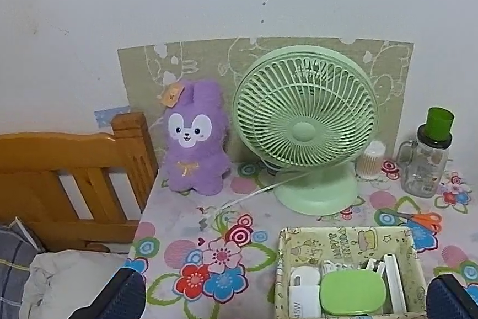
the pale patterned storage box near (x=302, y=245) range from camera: 50.2 cm.
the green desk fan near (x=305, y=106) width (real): 21.3 cm.
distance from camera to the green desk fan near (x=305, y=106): 44.8 cm.
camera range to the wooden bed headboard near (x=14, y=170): 70.4 cm.
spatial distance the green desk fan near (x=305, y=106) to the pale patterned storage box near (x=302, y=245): 20.6 cm.
